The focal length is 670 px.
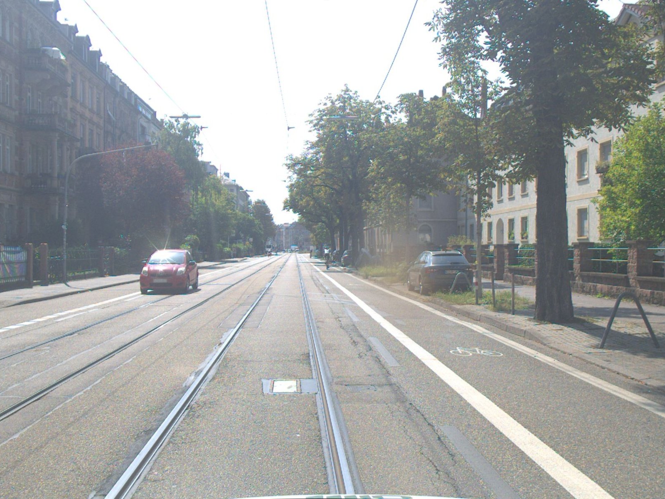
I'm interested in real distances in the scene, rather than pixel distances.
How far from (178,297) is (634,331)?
47.4 ft

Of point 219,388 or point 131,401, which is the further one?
point 219,388

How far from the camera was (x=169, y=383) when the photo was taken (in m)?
7.59

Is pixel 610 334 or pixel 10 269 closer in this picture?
pixel 610 334

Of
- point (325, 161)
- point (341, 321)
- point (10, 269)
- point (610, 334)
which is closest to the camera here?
point (610, 334)

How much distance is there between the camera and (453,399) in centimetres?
682

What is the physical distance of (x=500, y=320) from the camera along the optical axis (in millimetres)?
13815

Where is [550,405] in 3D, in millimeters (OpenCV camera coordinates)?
(2166, 1474, 6711)

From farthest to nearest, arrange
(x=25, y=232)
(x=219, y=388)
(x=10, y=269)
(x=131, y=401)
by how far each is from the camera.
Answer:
(x=25, y=232) > (x=10, y=269) > (x=219, y=388) > (x=131, y=401)

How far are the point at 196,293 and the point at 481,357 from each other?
1616cm

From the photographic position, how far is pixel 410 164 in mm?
32013

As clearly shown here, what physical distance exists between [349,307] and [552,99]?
773 cm

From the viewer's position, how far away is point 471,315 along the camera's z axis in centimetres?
1623

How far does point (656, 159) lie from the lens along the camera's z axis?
816 inches

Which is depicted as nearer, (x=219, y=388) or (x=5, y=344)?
(x=219, y=388)

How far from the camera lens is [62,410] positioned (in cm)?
632

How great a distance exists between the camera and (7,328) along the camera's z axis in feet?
43.0

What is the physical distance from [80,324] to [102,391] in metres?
7.17

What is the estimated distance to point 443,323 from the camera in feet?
46.7

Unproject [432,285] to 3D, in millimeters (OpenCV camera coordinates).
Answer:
(3422, 1171, 23080)

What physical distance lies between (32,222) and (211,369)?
1504 inches

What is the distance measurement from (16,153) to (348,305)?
29484mm

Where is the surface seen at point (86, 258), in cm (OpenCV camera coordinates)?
(-1314, 47, 3571)
